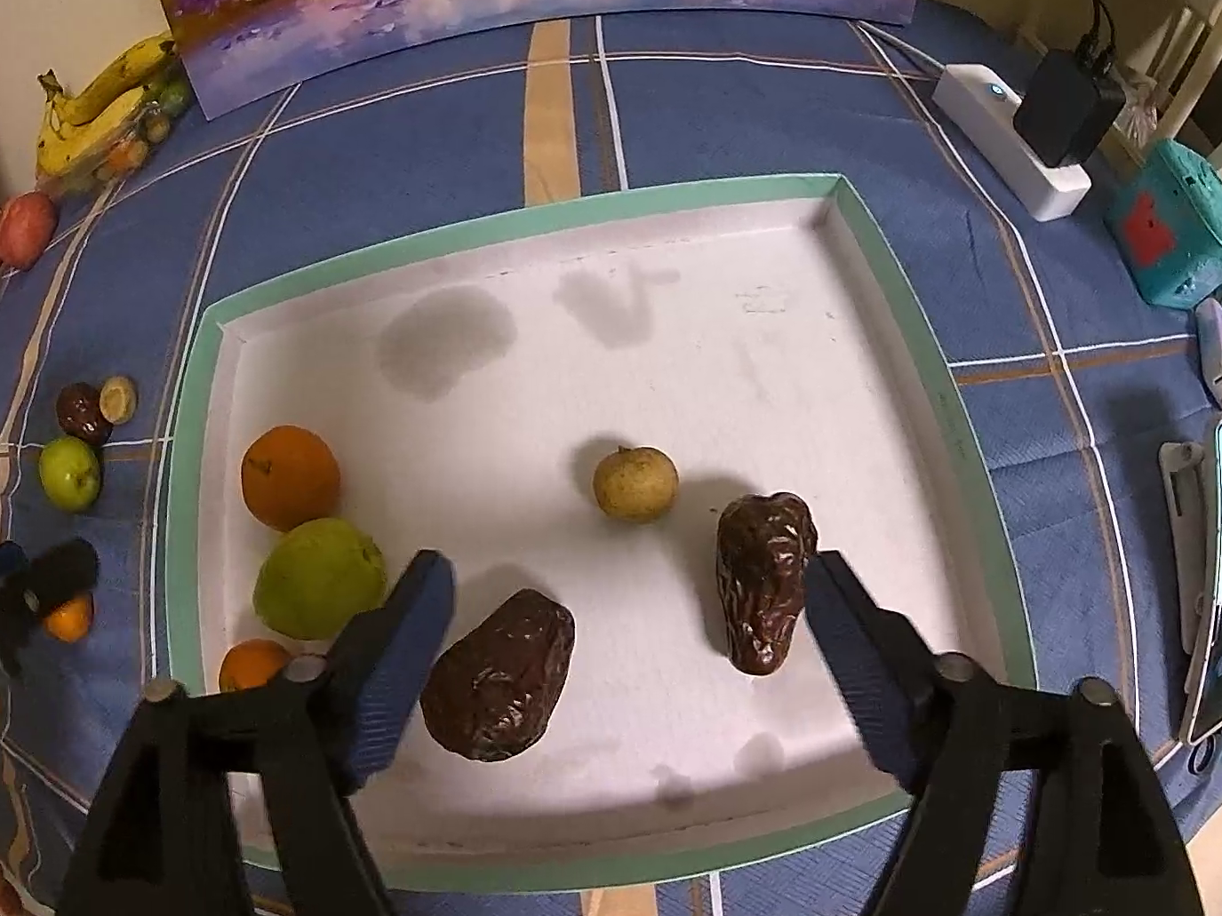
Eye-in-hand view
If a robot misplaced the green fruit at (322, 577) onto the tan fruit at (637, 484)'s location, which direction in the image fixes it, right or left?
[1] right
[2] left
2
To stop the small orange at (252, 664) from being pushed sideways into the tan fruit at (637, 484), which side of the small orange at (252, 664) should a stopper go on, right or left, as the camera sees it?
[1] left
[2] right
2
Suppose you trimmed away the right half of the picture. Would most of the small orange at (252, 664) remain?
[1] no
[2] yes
2
